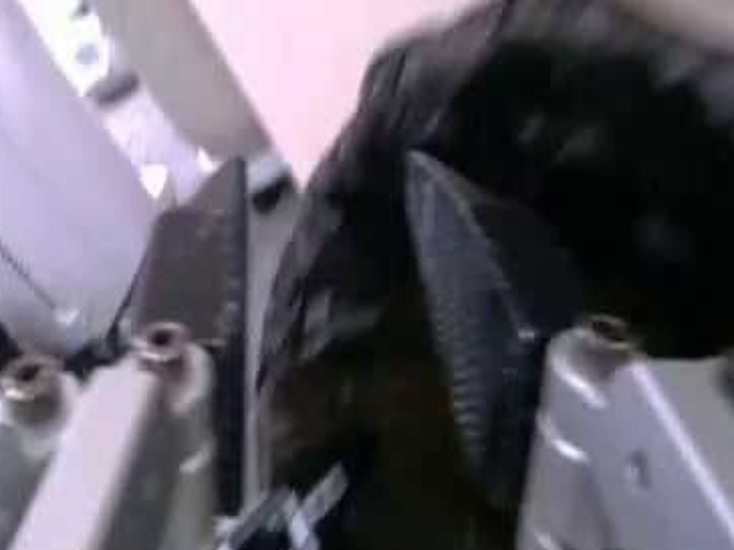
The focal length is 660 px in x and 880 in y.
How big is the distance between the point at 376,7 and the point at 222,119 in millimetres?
579

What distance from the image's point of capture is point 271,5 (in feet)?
2.150

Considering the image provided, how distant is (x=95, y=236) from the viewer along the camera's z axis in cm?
124.4

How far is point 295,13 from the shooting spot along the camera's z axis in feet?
2.133

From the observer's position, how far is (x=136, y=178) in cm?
132.7

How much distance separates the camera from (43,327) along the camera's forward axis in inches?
46.89

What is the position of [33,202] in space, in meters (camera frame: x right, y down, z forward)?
(-0.625, -0.099, 1.134)

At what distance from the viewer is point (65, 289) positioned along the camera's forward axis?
3.902 feet

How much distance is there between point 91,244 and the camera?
1235 mm

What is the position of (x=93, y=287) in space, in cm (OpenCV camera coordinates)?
(-54.5, 2.1, 123.8)

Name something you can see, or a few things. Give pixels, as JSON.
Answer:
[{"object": "garbage bag", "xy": [624, 156]}]

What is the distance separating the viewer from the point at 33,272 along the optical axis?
113.7 cm
